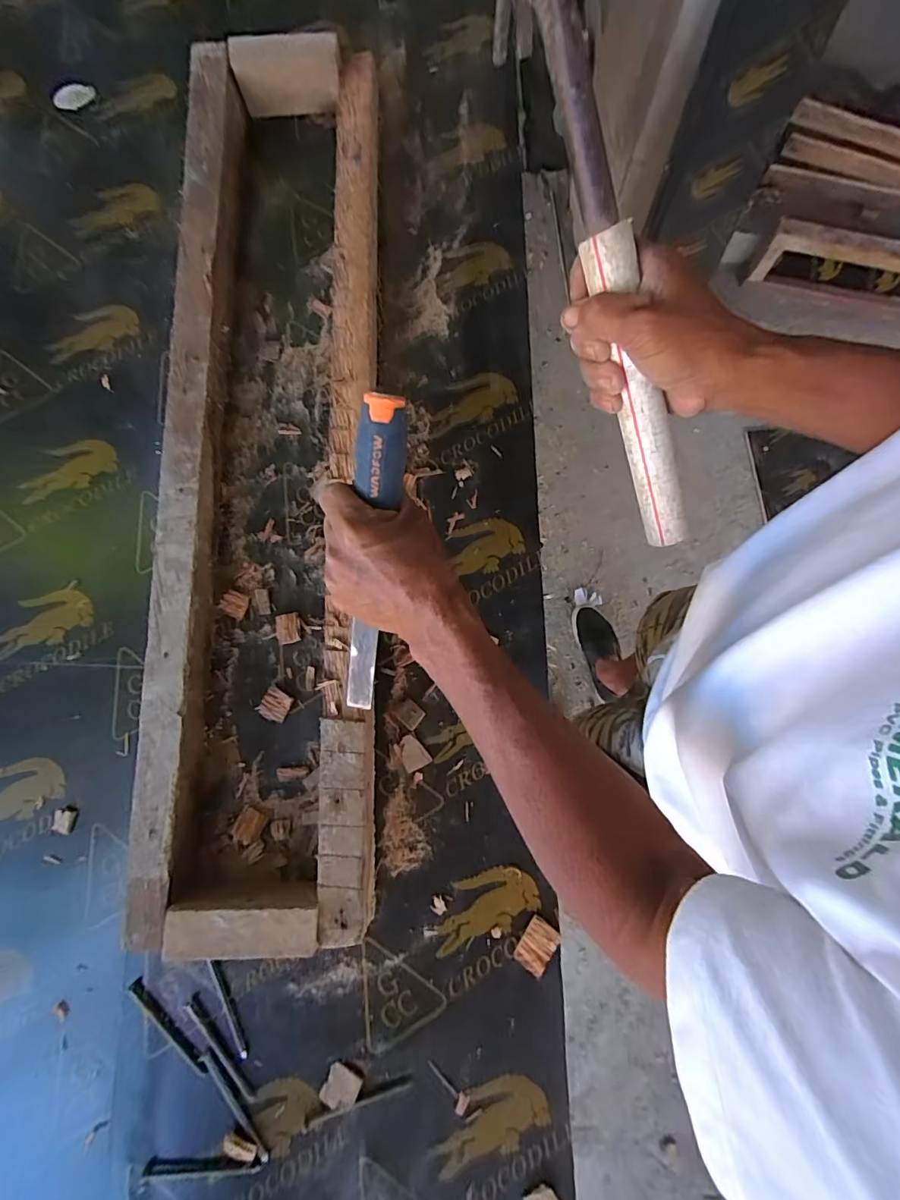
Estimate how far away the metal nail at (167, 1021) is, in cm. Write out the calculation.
Edge pixels: (132, 982), (206, 1075)
Actual size: about 10.6 cm
Size in pixels = sqrt((206 - 132)^2 + (1075 - 982)^2) = 119 px
Focal length: about 490 px
Depth = focal length * actual size / size in pixels = 490 * 10.6 / 119 = 43.6 cm
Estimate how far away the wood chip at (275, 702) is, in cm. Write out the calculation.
Edge pixels: (284, 691), (266, 720)
Actual size: about 3.3 cm
Size in pixels = sqrt((284 - 266)^2 + (720 - 691)^2) = 34 px
Depth = focal length * actual size / size in pixels = 490 * 3.3 / 34 = 47.6 cm
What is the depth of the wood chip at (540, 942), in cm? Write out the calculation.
Edge pixels: (550, 924), (524, 968)
Actual size: about 4.7 cm
Size in pixels = sqrt((550 - 524)^2 + (968 - 924)^2) = 51 px
Depth = focal length * actual size / size in pixels = 490 * 4.7 / 51 = 45.2 cm
